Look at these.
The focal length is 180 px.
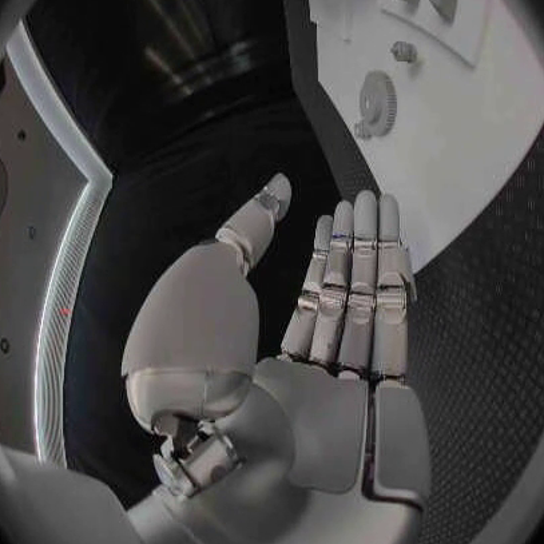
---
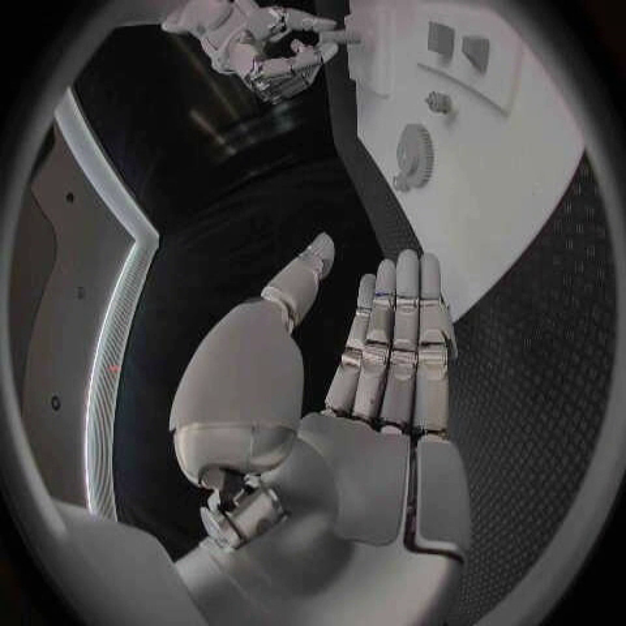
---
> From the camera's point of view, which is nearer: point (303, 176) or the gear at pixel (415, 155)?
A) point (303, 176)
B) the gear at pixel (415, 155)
B) the gear at pixel (415, 155)
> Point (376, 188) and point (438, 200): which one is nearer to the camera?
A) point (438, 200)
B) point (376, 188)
A) point (438, 200)
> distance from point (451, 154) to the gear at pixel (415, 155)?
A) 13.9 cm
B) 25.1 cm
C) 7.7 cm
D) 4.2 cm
D) 4.2 cm
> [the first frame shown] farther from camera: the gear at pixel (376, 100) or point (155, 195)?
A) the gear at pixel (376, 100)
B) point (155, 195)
B) point (155, 195)
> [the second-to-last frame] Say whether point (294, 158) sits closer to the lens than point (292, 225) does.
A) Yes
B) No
B) No
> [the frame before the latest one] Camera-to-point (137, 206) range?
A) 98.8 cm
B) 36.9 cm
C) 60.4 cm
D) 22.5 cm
A) 98.8 cm
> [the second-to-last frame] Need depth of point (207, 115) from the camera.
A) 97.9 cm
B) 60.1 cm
A) 97.9 cm
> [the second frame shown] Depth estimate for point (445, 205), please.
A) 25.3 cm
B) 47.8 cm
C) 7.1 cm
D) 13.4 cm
D) 13.4 cm
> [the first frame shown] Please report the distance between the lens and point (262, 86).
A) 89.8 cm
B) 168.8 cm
A) 89.8 cm
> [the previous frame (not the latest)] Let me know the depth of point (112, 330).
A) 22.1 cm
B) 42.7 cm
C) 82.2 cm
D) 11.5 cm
C) 82.2 cm
